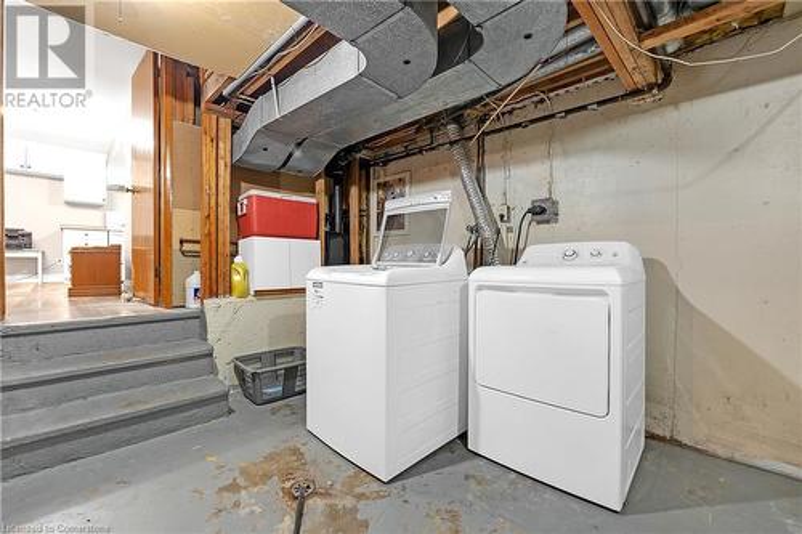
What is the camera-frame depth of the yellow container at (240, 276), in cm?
294.9
